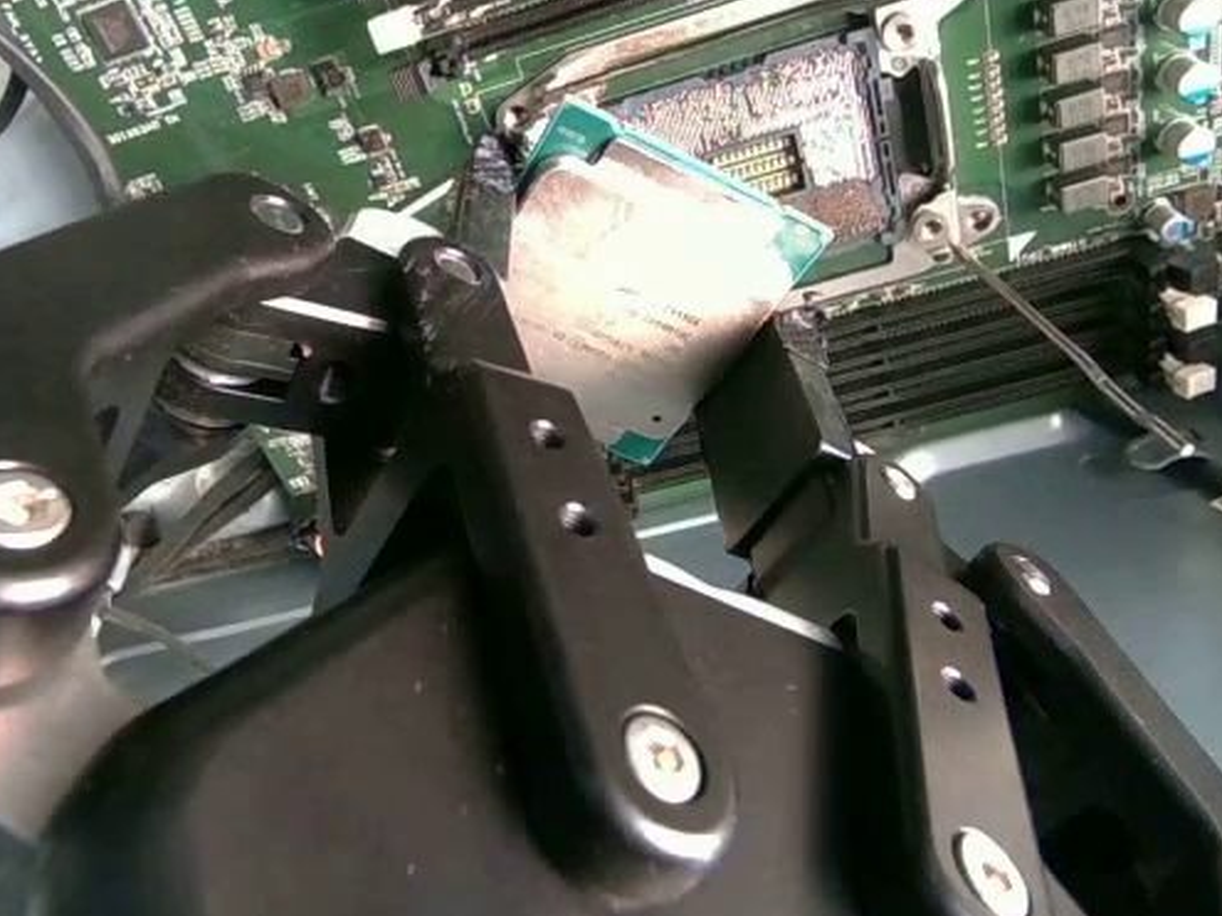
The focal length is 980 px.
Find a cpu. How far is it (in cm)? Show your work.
Location: (645, 295)
Edge pixels: (520, 174), (736, 354)
Span in pixels = √((736 - 520)² + (354 - 174)²) = 281 px
Physical span ≈ 4.2 cm
Distance = focal length × physical span / span in pixels = 980 × 4.2 / 281 = 14.6 cm
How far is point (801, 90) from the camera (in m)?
0.21
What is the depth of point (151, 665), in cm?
28.8
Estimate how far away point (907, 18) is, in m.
0.20
